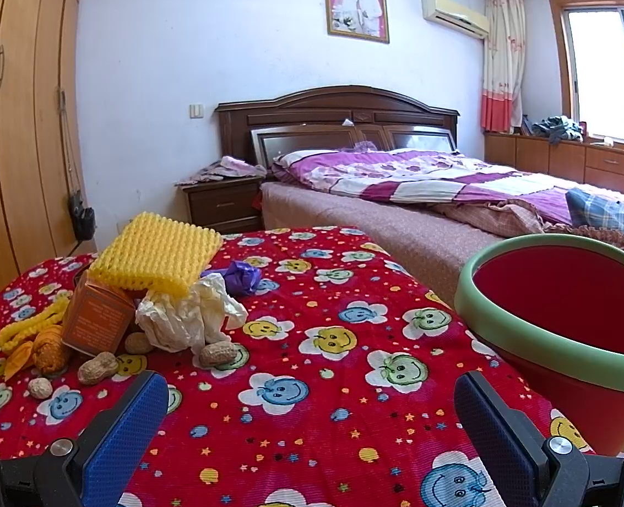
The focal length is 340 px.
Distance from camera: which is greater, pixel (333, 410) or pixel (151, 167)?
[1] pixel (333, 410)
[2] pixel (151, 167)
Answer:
[2]
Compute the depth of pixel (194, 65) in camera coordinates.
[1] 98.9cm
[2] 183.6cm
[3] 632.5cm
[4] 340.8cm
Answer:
[2]
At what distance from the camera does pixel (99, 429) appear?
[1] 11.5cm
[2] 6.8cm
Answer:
[2]
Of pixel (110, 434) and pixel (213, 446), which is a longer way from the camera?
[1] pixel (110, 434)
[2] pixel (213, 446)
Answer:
[2]
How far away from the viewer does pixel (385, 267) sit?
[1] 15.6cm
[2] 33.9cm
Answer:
[2]
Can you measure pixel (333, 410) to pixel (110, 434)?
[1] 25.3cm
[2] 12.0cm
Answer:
[2]
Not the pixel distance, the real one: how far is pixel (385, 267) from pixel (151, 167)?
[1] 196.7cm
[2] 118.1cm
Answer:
[1]
